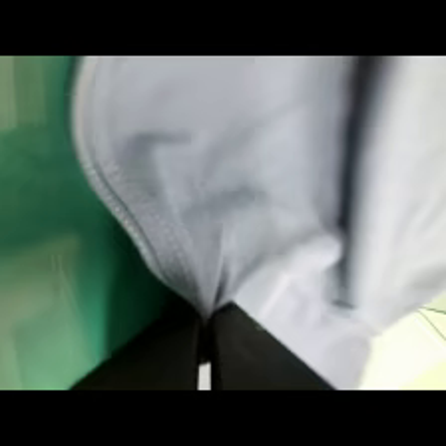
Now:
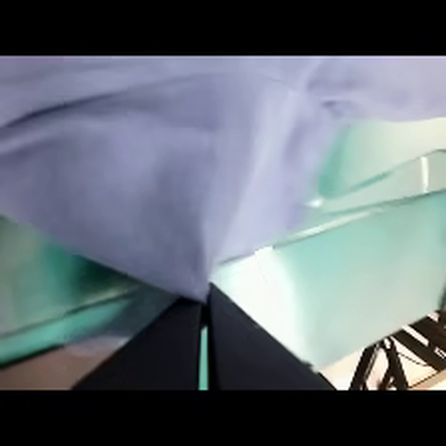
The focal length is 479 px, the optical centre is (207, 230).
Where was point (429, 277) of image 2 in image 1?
out of view
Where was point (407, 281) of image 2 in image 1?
out of view
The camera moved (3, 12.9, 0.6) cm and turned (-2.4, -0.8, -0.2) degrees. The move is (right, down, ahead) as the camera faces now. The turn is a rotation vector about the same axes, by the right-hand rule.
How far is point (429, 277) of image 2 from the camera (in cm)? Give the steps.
In image 1: out of view, so can't triangulate
Depth ~ 53.1 cm
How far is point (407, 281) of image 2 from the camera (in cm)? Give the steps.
In image 1: out of view, so can't triangulate
Depth ~ 50.7 cm
